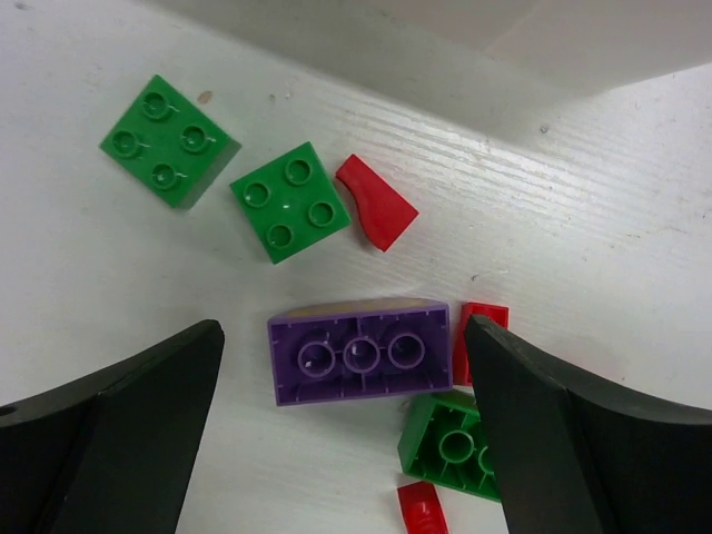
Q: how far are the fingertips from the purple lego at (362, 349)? ~0.6 in
